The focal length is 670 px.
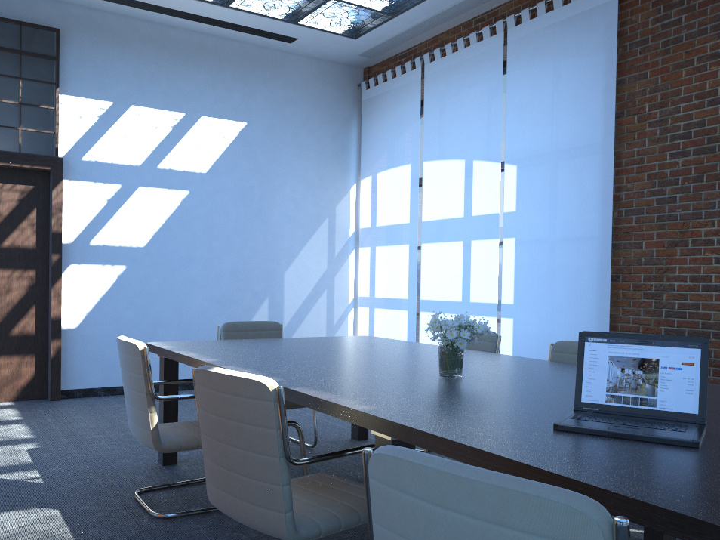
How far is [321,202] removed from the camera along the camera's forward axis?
330 inches

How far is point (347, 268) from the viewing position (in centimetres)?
859

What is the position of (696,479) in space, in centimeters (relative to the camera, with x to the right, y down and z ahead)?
(76, 47, 150)

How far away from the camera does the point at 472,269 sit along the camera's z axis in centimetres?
677

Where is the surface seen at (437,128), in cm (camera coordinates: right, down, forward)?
(84, -152, 732)

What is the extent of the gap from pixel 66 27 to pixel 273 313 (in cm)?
372

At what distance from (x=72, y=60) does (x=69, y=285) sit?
229 cm

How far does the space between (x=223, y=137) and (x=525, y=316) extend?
396 centimetres

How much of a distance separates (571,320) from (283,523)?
4.09 metres

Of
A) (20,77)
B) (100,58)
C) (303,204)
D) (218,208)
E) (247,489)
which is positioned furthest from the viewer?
(303,204)

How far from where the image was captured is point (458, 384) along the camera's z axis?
2.88m

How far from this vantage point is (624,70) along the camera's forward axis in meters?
5.46

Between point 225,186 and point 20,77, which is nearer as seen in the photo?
point 20,77

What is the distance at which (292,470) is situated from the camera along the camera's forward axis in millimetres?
4330

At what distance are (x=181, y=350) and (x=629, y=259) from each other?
11.6 ft

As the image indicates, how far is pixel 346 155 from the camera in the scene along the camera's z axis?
28.2 feet

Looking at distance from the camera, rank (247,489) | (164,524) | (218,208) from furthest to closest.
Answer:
1. (218,208)
2. (164,524)
3. (247,489)

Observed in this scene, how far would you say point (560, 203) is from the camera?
5.86m

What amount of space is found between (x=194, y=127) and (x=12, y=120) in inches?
72.1

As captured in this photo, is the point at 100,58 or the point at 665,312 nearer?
the point at 665,312

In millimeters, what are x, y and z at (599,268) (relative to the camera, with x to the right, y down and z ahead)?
(1959, -11, 5498)

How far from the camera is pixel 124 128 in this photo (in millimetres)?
7104

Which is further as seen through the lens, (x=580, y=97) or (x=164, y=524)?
(x=580, y=97)
